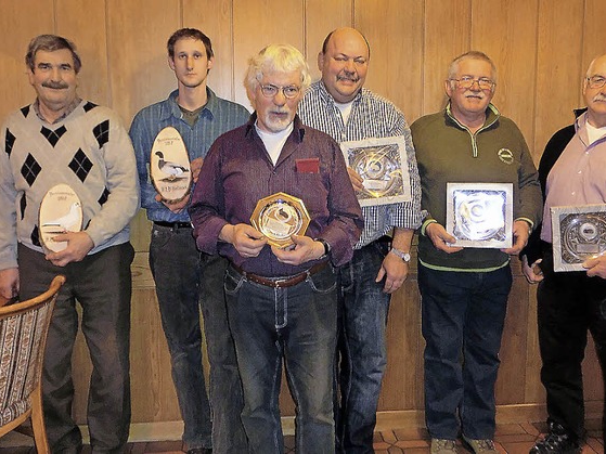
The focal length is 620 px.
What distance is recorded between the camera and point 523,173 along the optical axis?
8.67 ft

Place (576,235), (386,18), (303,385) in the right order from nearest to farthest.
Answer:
1. (303,385)
2. (576,235)
3. (386,18)

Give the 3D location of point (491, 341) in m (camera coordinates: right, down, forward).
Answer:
(0.82, 0.50, 2.69)

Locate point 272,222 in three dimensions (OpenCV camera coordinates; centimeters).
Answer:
(-10, -1, 194)

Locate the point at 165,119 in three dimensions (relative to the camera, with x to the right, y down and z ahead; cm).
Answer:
(-58, -46, 262)

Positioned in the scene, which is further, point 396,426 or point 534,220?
point 396,426

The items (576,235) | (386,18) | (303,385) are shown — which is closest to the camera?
(303,385)

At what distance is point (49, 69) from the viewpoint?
247 centimetres

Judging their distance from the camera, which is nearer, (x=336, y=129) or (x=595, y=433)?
(x=336, y=129)

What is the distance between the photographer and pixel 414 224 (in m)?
2.45

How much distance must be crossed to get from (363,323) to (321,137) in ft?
2.66

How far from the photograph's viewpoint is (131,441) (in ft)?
9.99

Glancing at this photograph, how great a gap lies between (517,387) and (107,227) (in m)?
2.20

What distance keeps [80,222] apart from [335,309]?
107 centimetres

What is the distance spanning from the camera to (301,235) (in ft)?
6.41

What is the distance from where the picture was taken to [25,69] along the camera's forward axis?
2827mm

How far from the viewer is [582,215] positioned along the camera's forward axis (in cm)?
246

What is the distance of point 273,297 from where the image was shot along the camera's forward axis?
2.01 meters

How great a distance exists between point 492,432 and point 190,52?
2.15 meters

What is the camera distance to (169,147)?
2509 mm

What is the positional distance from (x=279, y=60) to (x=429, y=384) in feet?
5.30

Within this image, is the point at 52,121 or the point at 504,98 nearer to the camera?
the point at 52,121

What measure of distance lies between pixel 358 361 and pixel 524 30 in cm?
181
